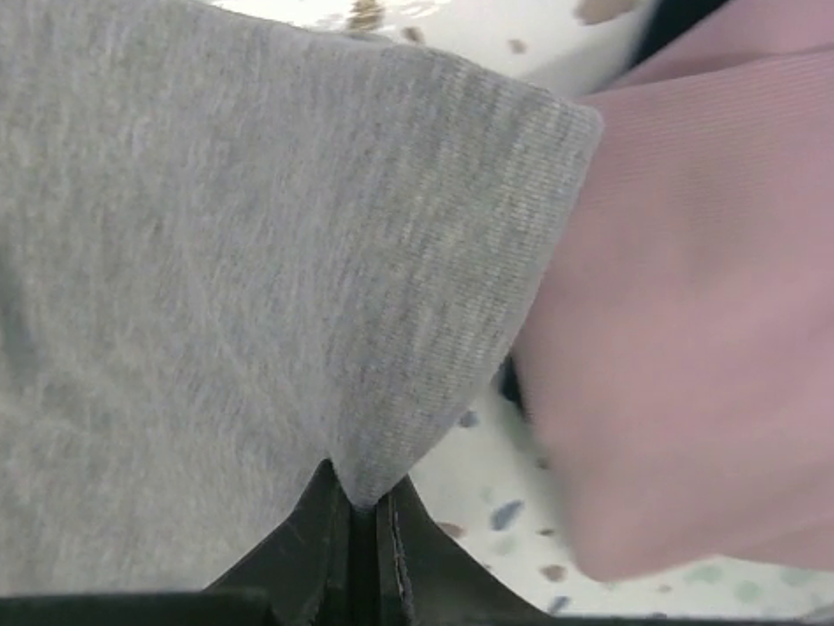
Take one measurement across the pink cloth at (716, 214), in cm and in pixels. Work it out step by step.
Actual span ~ 17.8 cm
Edge pixels: (716, 14), (716, 553)
Apparent span = 553 - 14 = 539 px
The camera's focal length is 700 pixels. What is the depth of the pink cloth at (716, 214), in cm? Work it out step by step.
Distance = focal length * actual span / apparent span = 700 * 17.8 / 539 = 23.1 cm
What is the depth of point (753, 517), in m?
0.241
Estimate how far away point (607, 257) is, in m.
0.210
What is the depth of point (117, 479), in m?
0.232
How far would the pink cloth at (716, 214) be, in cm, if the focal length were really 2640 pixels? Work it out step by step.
Distance = focal length * actual span / apparent span = 2640 * 17.8 / 539 = 87.2 cm
